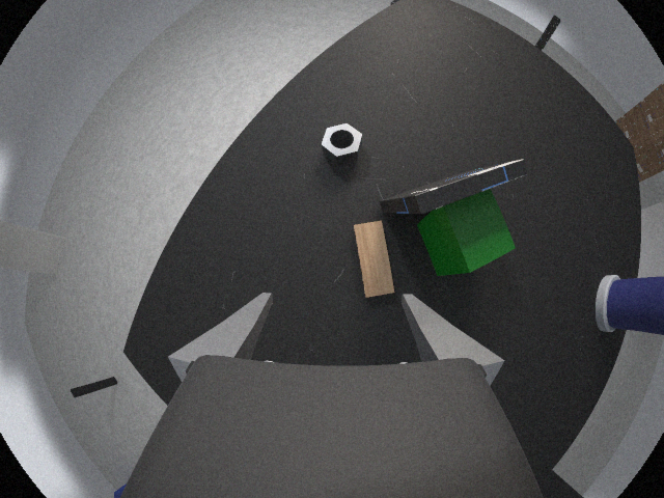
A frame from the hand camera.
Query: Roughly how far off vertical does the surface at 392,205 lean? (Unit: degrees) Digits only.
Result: 0
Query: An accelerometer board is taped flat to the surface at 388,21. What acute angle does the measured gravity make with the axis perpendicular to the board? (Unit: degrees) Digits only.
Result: 0
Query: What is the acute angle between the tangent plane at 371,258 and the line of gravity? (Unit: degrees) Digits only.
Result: 90
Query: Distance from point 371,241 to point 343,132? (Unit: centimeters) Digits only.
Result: 12.1
